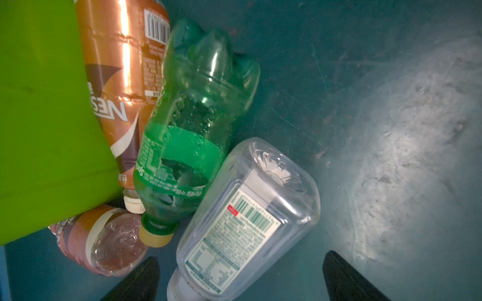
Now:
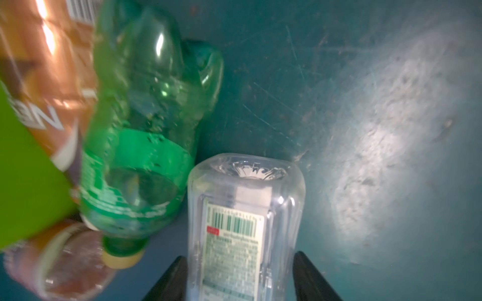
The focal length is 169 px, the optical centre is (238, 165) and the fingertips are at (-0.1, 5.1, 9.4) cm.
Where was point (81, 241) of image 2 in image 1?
[121, 222]
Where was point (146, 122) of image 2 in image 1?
[199, 115]
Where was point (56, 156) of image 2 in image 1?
[115, 143]
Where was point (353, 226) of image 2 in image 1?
[370, 221]
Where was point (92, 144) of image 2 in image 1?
[153, 130]
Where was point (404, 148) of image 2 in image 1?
[418, 149]
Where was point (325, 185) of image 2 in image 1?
[343, 181]
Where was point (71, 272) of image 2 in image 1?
[111, 248]
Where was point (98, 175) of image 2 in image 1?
[156, 155]
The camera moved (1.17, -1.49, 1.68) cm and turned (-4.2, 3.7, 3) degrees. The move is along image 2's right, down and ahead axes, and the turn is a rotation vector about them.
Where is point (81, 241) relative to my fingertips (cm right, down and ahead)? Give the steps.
In image 1: (121, 222)
Lens distortion: small
Without the rotation = (121, 222) rotated by (4.2, -3.7, -3) degrees = (110, 217)
Disparity in x = 110 - 81 = 29 px
Pixels from centre = 110 - 238 = -128 px
Depth = (focal length × move right - pixels from centre × move ahead) / disparity = (169 × 1.17 - (-128) × 1.68) / 29 = (197.73 - (-215.04)) / 29 = 412.77 / 29 = 14.2 cm
Right of the camera ≈ -13.2 cm
Down from the camera ≈ 5.9 cm
From the fingertips = (right, down, depth) - fingertips = (-13.2, 5.9, 14.2) - (-0.1, 5.1, 9.4) = (-13.1, 0.8, 4.8) cm
Between the fingers? no
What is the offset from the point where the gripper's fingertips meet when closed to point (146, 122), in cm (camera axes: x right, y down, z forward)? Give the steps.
In image 1: (199, 115)
Lens distortion: small
Without the rotation = (199, 115) rotated by (4.2, -3.7, -3) degrees = (183, 103)
Disparity in x = 183 - 146 = 37 px
Pixels from centre = 183 - 238 = -55 px
Depth = (focal length × move right - pixels from centre × move ahead) / disparity = (169 × 1.17 - (-55) × 1.68) / 37 = (197.73 - (-92.4)) / 37 = 290.13 / 37 = 7.8 cm
Right of the camera = (x - centre x) × depth / focal length = (146 - 238) × 7.8 / 169 = -4.2 cm
Down from the camera = (y - centre y) × depth / focal length = (122 - 165) × 7.8 / 169 = -2.0 cm
From the fingertips = (right, down, depth) - fingertips = (-4.2, -2.0, 7.8) - (-0.1, 5.1, 9.4) = (-4.1, -7.1, -1.6) cm
Between the fingers? no
